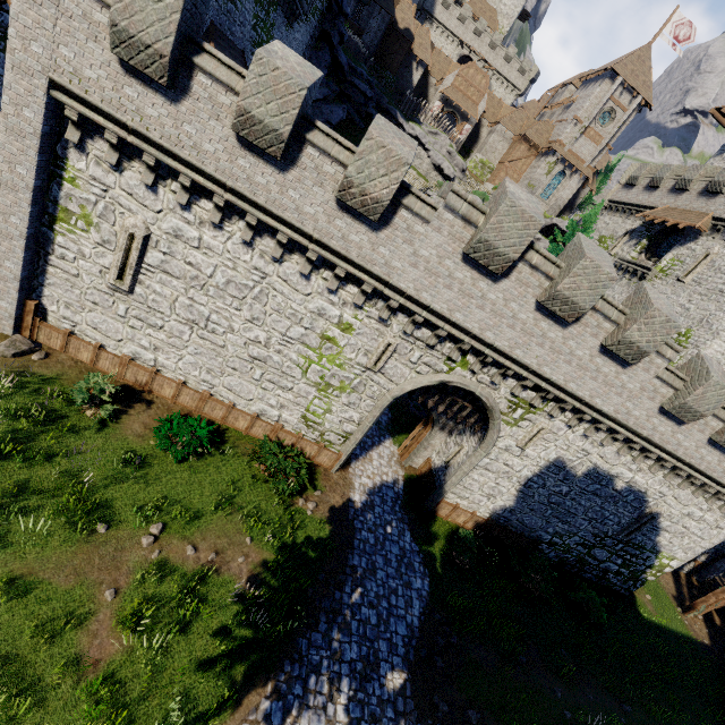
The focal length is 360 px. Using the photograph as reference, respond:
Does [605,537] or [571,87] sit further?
[571,87]

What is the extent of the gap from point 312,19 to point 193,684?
119ft

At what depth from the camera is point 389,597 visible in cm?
1256

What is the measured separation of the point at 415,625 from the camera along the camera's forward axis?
1226 cm

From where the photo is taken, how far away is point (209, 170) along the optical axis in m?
9.87

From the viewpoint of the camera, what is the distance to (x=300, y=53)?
2736cm

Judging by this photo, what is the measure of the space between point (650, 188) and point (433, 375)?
106 ft

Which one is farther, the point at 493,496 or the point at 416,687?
the point at 493,496

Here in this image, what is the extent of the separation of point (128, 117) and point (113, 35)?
1604 mm

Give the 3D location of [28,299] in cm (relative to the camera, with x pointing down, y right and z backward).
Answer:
(-208, -1104, -1199)

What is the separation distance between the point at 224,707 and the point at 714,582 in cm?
3657

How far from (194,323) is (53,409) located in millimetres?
4871

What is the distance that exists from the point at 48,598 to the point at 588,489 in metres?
19.3

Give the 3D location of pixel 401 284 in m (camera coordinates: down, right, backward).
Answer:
(-2.45, 1.23, -11.43)

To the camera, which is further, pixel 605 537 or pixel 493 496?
pixel 605 537

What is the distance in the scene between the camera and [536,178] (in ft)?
152

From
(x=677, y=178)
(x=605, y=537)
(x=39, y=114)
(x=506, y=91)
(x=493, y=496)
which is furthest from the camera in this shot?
(x=506, y=91)

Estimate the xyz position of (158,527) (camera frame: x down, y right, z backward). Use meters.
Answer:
(4.66, -5.78, -10.25)

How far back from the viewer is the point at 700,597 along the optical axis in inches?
972

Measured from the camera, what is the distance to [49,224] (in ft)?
36.3

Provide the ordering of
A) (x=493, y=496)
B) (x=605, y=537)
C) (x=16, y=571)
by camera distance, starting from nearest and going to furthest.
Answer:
(x=16, y=571), (x=493, y=496), (x=605, y=537)

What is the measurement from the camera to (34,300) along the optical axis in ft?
39.7

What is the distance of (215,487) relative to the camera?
40.3 ft
